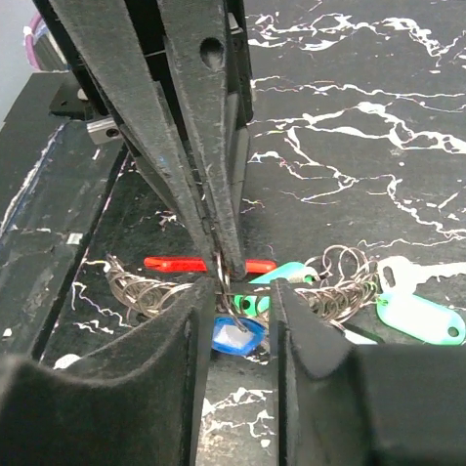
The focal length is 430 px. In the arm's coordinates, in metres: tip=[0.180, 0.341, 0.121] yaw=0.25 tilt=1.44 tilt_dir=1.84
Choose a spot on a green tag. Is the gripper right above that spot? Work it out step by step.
Green tag: at (429, 321)
Where the gripper would land: (269, 367)
Offset right in the image ≈ 0.092 m
Offset up in the image ≈ 0.020 m
Image right, in the arm's axes = (cos(yaw), sin(yaw)) = (cos(0.25), sin(0.25)) = (0.969, 0.247)
Image up, in the arm's axes = (-sin(yaw), cos(yaw)) = (-0.247, 0.969)
Move = offset right × image right + offset up × image up = 0.092 × (0.969, 0.247) + 0.020 × (-0.247, 0.969) = (0.084, 0.042) m
Goal = tip + move = (0.180, 0.341) + (0.084, 0.042) = (0.264, 0.383) m
Length of the move = √(0.084² + 0.042²) = 0.094 m
Lined up (within 0.02 m)? 0.094 ≥ 0.02, so no
